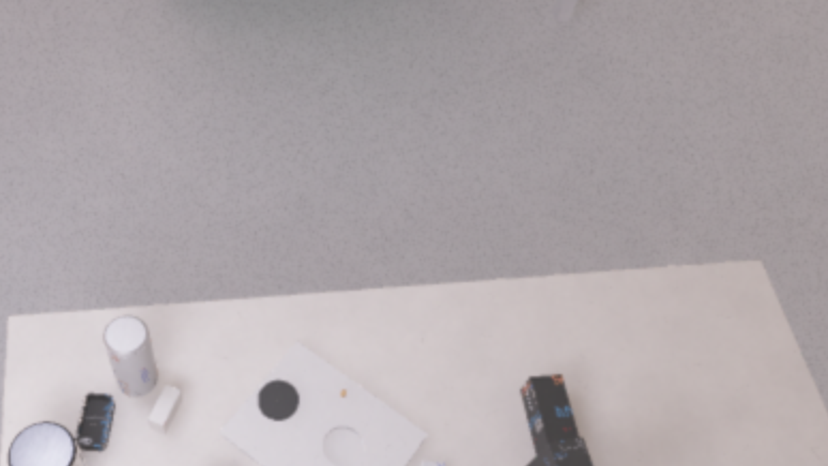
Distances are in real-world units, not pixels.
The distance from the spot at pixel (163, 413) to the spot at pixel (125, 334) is 123 mm.
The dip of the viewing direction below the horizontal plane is 56 degrees.
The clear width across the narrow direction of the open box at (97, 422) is 32 mm.
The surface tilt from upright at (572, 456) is 90 degrees.
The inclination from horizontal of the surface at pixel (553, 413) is 1 degree.
